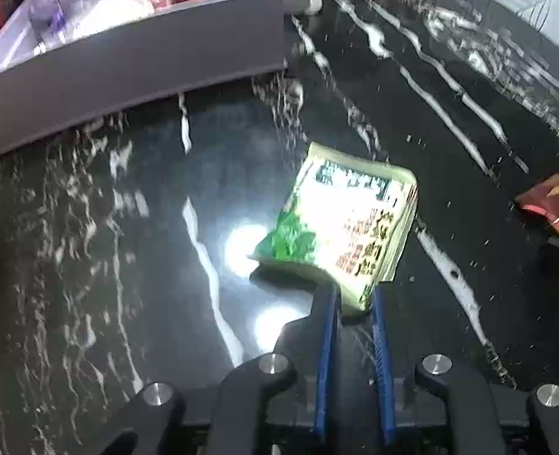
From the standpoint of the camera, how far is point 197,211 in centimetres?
17.2

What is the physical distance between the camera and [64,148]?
0.204 metres

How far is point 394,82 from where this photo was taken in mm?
221

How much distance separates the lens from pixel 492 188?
16.9 centimetres

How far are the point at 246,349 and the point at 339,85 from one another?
0.542ft

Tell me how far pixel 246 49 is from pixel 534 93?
208 mm

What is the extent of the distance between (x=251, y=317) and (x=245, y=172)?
2.91 inches

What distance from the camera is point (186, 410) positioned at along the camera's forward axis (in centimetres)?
7.5

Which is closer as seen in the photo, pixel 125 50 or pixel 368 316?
pixel 368 316

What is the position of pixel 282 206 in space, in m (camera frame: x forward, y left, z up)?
(0.171, -0.001, 0.009)

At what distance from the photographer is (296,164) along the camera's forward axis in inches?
7.28

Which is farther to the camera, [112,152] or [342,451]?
[112,152]

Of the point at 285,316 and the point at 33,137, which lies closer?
the point at 285,316

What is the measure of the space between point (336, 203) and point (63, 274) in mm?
133

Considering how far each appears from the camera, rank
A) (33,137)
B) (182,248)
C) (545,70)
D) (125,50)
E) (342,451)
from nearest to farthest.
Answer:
(342,451) → (182,248) → (125,50) → (33,137) → (545,70)

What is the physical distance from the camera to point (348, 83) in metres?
0.221

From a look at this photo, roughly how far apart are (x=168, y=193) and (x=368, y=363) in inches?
4.72

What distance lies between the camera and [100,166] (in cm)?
19.3

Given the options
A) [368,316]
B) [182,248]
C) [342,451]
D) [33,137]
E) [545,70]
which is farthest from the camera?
[545,70]

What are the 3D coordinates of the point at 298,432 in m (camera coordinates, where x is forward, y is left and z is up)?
(0.071, -0.002, -0.043)

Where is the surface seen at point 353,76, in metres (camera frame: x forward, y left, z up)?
(0.225, -0.045, 0.097)

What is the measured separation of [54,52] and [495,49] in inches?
12.94

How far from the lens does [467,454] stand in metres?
0.050
